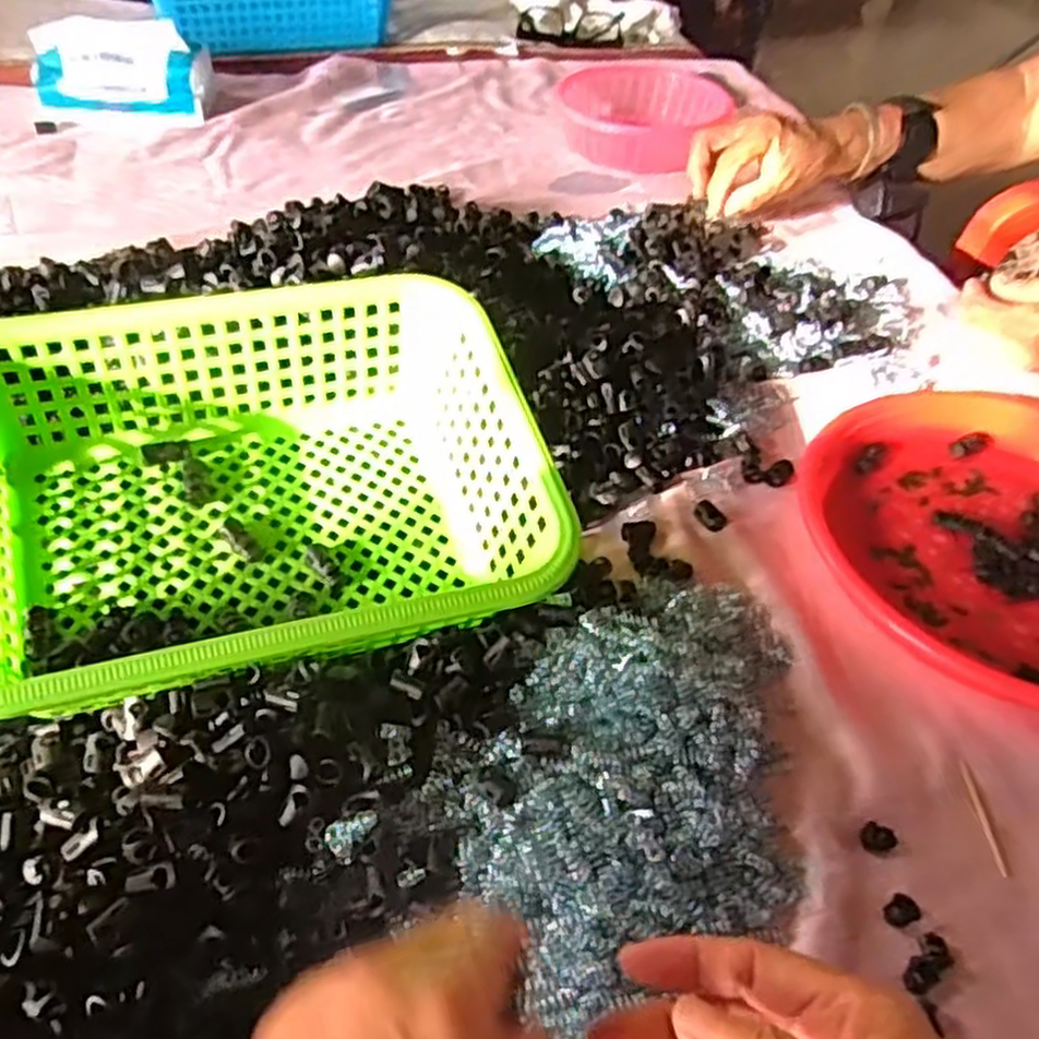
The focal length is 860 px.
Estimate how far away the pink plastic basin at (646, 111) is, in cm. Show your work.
Endpoints: (560, 113), (737, 105)
Actual span ≈ 18.4 cm
Span in the image = √((737 − 560)² + (113 − 105)²) = 177 px
Distance = focal length × actual span / span in the image = 860 × 18.4 / 177 = 89.4 cm
